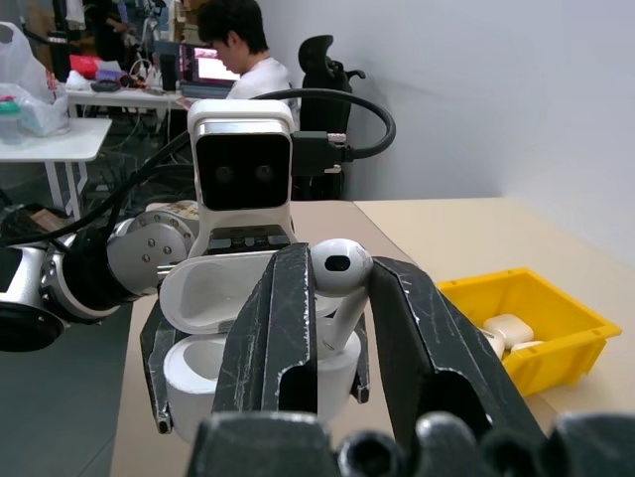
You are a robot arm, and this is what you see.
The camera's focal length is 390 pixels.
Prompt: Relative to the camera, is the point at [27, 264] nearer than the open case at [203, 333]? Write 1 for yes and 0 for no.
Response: 0

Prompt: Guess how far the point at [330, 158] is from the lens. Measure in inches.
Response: Approximately 7.3 inches.

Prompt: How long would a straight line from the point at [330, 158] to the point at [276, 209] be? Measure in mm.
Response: Approximately 36 millimetres.

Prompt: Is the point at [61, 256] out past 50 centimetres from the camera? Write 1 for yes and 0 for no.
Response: 0

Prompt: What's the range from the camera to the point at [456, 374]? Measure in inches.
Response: Approximately 2.3 inches.

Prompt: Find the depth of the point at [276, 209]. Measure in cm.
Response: Approximately 17.7 centimetres.

